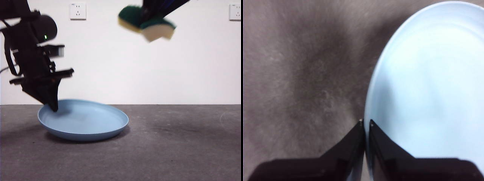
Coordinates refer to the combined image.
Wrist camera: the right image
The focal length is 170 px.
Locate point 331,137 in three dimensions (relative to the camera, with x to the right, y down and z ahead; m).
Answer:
(-0.036, 0.048, 0.177)

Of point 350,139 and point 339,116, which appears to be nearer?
point 350,139

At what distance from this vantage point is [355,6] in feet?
0.650

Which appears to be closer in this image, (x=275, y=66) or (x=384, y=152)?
(x=384, y=152)

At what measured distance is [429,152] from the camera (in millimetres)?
167

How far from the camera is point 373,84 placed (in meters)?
0.130

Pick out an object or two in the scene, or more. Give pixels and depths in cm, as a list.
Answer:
- plate (431, 94): 17.2 cm

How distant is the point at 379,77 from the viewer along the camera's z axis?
0.147 metres

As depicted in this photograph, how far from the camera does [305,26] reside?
0.624ft

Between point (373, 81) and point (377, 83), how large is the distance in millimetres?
14

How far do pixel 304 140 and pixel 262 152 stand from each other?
0.041 meters

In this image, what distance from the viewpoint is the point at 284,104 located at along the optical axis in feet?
0.582

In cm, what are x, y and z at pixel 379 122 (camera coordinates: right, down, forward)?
(1.2, 2.7, 14.6)

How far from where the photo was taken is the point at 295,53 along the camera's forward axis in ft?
0.607

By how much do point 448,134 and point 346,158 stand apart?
0.136m

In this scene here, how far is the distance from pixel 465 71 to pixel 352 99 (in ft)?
0.407

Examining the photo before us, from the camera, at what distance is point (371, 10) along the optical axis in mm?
199
